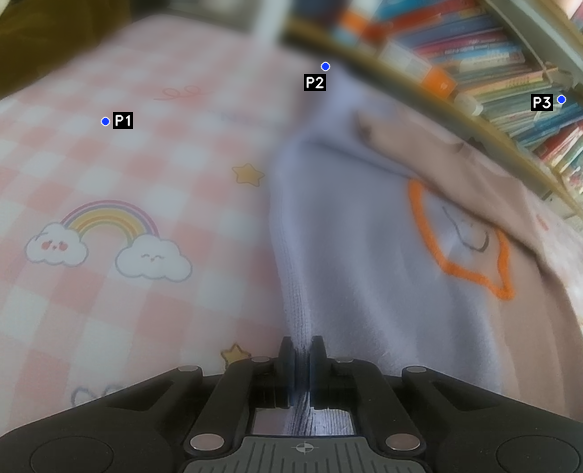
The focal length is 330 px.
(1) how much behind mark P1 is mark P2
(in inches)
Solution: 5.3
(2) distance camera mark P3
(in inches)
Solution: 18.9
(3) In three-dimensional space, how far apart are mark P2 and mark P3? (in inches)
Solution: 21.1
